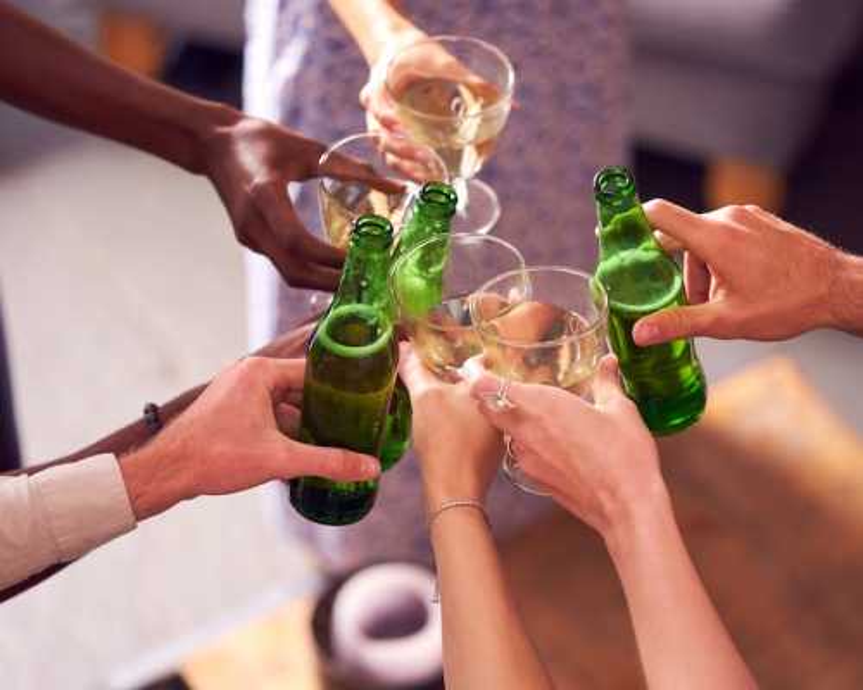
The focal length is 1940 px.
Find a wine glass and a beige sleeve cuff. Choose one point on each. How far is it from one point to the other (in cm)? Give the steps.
Wine glass: pixel (541, 337), depth ≈ 146.9 cm
Beige sleeve cuff: pixel (83, 504), depth ≈ 138.6 cm
Gap in the image plane ≈ 35.3 cm
Depth gap = 146.9 - 138.6 = 8.3 cm
Straight-line distance = √(gap in the image plane² + depth gap²) = √(35.3² + 8.3²) = 36.3 cm
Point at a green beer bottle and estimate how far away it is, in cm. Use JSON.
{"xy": [349, 378], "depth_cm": 142.2}
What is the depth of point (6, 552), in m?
1.372
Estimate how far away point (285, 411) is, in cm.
145.4
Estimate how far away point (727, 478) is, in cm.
197.9
